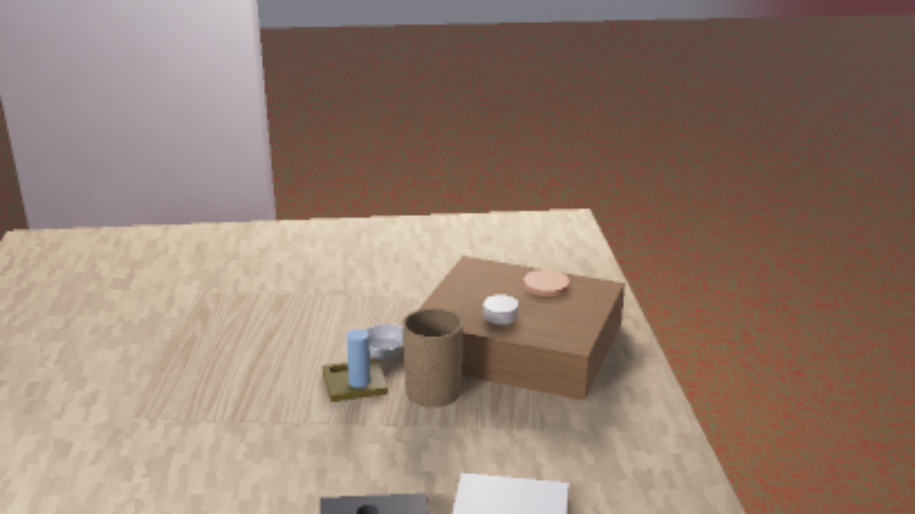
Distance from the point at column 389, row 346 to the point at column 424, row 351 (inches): 5 inches
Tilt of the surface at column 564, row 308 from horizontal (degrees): 0 degrees
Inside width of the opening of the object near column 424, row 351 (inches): 2 inches
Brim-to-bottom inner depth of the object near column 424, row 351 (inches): 3 inches
